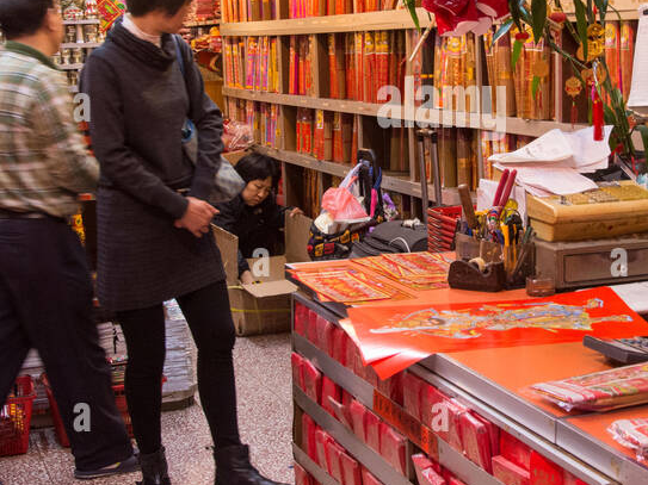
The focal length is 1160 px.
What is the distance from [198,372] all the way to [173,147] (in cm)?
69

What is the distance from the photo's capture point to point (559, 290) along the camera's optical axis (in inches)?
103

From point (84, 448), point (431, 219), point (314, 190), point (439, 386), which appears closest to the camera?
point (439, 386)

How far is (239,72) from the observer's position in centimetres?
780

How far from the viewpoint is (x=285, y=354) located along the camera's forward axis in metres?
5.41

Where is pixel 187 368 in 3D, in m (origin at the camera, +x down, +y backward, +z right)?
(0.50, -4.79, -0.54)

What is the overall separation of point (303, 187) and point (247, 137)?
68 centimetres

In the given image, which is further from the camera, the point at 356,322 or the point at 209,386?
the point at 209,386

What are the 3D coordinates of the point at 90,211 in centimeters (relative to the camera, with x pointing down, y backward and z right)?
(-14, -511, -100)

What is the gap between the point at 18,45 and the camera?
352 centimetres

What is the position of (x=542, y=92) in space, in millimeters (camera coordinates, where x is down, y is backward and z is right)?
(-539, -4087, 783)

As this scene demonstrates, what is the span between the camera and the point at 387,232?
13.6 ft

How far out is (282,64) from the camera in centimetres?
684

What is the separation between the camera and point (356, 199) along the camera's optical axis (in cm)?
505

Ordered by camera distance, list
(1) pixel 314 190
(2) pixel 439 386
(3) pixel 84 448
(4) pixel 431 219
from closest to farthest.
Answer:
(2) pixel 439 386 < (4) pixel 431 219 < (3) pixel 84 448 < (1) pixel 314 190

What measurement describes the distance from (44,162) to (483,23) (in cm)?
141

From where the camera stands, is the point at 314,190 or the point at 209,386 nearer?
the point at 209,386

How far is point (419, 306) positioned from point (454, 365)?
1.47ft

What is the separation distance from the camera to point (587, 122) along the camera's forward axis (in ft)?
12.8

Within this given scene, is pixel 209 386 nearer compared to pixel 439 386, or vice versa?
pixel 439 386

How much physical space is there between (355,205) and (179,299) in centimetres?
155

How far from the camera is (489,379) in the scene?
2015mm

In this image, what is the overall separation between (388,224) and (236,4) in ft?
12.4
